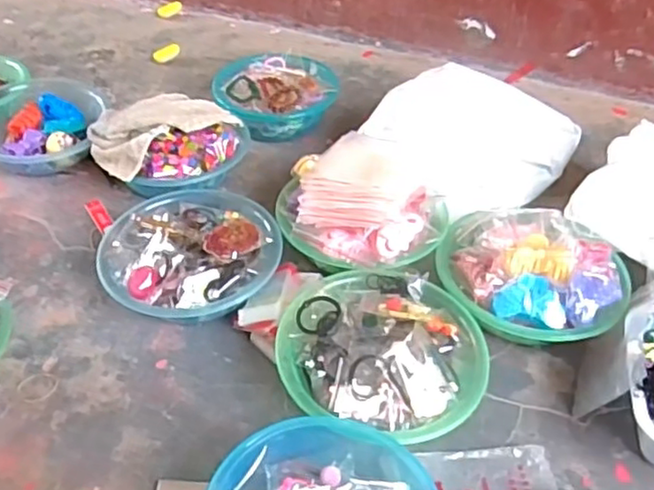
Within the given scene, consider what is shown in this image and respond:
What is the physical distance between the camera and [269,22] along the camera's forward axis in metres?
1.565

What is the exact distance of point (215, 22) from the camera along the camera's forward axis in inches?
62.62

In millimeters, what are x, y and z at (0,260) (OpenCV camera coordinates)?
(-470, 22, 940)

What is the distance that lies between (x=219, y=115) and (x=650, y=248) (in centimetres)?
67.3

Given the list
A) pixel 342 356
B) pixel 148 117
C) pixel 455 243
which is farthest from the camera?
pixel 148 117

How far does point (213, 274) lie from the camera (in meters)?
0.838

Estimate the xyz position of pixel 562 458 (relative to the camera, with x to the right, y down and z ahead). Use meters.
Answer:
(0.262, 0.238, 0.758)

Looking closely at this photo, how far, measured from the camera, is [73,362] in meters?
0.819

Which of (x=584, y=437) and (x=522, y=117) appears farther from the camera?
(x=522, y=117)

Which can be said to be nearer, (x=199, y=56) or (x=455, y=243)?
(x=455, y=243)

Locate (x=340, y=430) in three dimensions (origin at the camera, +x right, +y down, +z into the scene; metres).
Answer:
(0.013, 0.189, 0.684)

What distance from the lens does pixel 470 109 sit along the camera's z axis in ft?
3.818

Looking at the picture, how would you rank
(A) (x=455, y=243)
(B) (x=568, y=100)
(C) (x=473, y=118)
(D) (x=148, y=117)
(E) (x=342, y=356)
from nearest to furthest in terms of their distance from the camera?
(E) (x=342, y=356), (A) (x=455, y=243), (D) (x=148, y=117), (C) (x=473, y=118), (B) (x=568, y=100)

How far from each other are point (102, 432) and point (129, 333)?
147mm

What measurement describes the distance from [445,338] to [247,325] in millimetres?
240

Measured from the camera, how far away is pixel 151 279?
2.754 ft

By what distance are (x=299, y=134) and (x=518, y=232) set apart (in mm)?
471

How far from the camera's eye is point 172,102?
109.8 centimetres

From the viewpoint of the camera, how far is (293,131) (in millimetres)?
1194

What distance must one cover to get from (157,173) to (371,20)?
72.7cm

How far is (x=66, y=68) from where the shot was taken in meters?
1.388

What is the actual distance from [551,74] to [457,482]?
0.972 metres

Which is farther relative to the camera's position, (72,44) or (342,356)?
(72,44)
